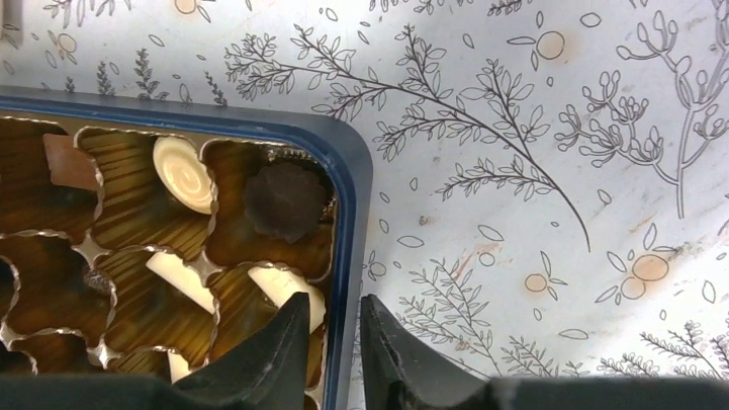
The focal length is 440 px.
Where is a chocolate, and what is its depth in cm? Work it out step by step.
Pixel: (283, 192)
Edges: (244, 189), (321, 212)
Size in pixels = √((321 − 244)² + (212 − 189)²) = 80 px
Real size ≈ 3.1 cm
Depth = focal length × real size ÷ size in pixels = 440 × 3.1 ÷ 80 = 17.1 cm
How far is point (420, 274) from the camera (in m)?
0.186
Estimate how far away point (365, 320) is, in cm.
12.1
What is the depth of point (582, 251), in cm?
17.1
